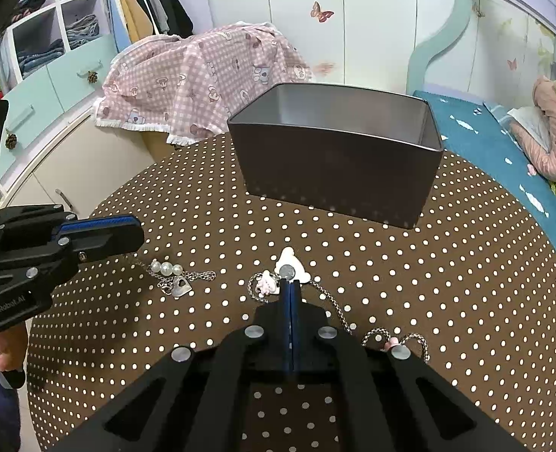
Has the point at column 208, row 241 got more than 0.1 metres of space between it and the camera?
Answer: yes
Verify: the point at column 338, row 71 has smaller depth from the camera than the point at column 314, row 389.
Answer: no
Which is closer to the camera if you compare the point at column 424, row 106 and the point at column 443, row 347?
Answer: the point at column 443, row 347
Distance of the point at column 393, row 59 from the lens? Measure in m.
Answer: about 0.945 metres
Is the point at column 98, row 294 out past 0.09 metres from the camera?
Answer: yes
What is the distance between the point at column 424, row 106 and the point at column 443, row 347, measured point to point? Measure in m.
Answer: about 0.185 metres
